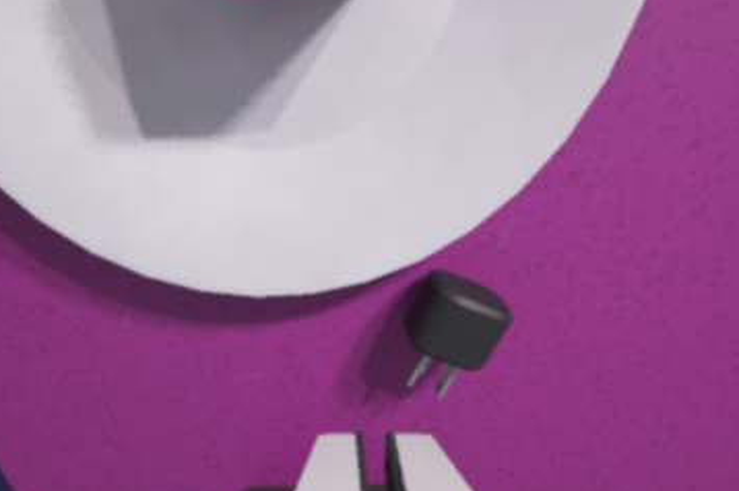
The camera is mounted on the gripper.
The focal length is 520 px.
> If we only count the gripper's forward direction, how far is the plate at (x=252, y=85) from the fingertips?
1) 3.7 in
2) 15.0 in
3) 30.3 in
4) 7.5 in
1
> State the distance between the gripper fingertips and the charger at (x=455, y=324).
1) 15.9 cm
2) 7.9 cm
2
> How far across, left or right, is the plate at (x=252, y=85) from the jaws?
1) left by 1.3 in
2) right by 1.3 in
1
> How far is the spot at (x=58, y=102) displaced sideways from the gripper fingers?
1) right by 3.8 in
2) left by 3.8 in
2
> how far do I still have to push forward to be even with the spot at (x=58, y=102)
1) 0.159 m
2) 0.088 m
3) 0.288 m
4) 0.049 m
2
